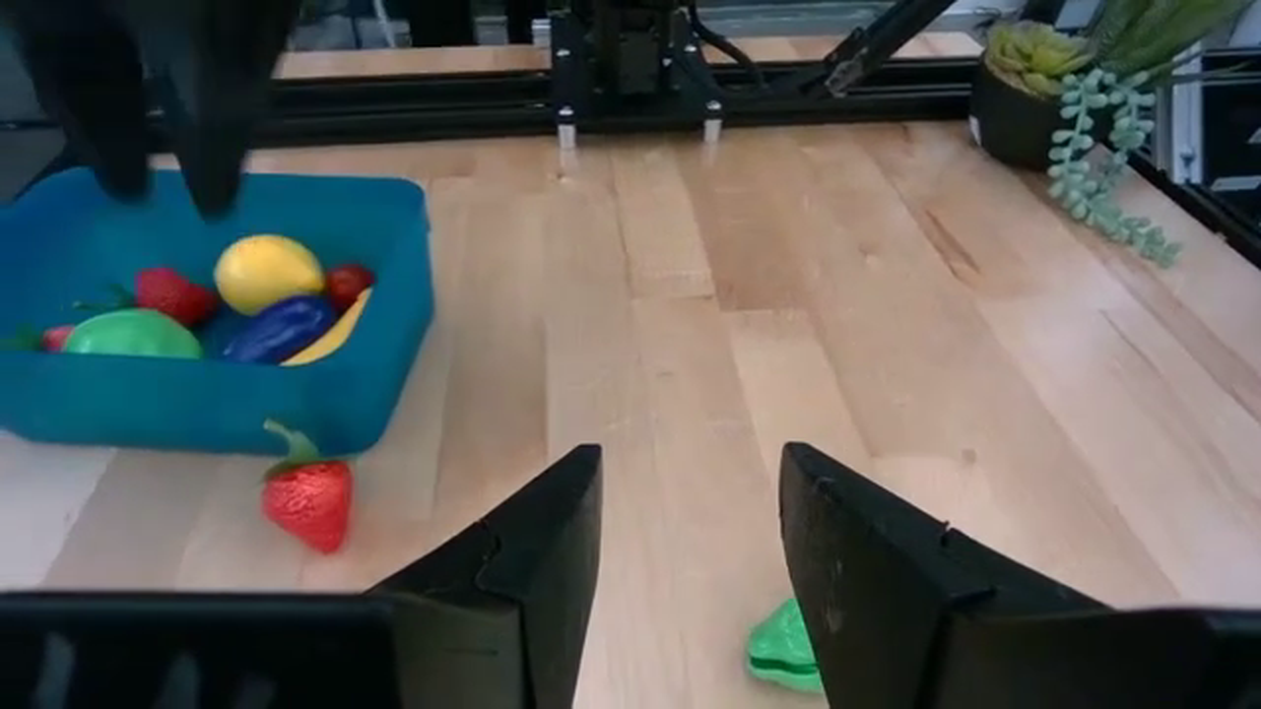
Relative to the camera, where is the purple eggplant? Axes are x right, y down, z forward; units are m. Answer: (-0.154, -0.016, 0.284)
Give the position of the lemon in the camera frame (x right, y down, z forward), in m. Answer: (-0.174, -0.042, 0.300)
